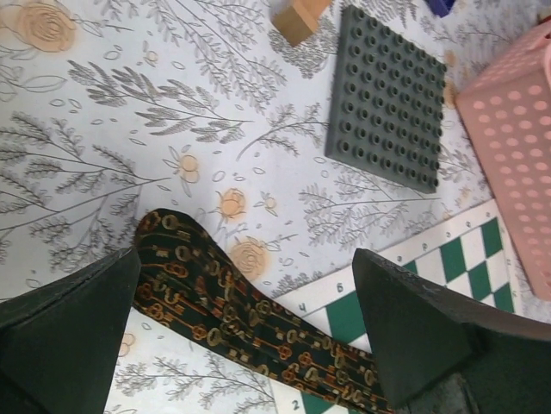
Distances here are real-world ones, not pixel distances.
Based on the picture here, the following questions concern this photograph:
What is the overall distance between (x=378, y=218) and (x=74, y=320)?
10.48 inches

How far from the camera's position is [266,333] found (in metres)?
0.236

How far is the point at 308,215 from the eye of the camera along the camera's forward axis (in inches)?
10.90

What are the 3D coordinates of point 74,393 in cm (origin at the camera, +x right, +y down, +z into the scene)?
(-5.3, 4.9, 9.2)

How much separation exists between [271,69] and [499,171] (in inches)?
10.79

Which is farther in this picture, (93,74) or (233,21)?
(233,21)

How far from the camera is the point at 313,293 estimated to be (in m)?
0.273

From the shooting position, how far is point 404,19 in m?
0.355

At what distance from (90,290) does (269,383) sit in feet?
0.601

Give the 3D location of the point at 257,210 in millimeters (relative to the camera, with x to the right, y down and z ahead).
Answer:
(-13, 3, 253)

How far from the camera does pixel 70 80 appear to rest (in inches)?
7.55

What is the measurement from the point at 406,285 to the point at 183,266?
105 millimetres

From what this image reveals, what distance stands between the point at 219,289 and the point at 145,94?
0.399ft

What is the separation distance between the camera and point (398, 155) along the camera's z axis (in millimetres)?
322

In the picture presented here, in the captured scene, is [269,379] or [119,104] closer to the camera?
[119,104]

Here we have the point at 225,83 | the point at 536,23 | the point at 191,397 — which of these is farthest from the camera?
the point at 536,23

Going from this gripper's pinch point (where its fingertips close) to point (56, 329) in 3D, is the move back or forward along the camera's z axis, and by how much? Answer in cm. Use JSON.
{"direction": "back", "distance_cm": 6.6}

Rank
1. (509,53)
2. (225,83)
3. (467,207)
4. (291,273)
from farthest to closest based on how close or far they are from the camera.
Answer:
(509,53)
(467,207)
(291,273)
(225,83)

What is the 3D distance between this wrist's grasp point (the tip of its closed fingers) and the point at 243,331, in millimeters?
92

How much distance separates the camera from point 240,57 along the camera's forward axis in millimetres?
253

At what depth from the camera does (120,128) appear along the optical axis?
0.205m

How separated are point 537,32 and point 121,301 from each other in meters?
0.499

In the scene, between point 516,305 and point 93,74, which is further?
point 516,305

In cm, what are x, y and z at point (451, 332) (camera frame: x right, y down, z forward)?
(3.7, 2.6, 8.0)

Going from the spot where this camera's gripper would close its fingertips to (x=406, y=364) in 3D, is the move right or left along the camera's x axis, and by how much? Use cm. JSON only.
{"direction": "right", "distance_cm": 4.9}

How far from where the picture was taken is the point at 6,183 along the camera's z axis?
0.566 feet

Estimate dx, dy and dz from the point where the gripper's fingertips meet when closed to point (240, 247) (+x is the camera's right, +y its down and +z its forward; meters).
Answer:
(-0.010, 0.006, 0.095)
